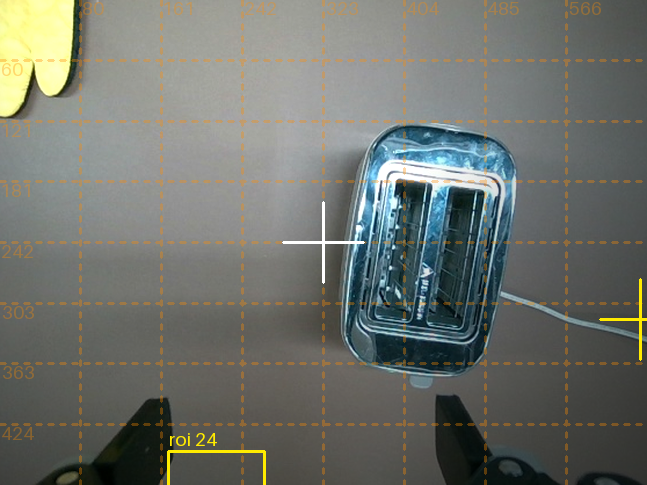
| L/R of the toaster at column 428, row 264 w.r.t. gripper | Right |
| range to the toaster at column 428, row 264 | 439 mm |
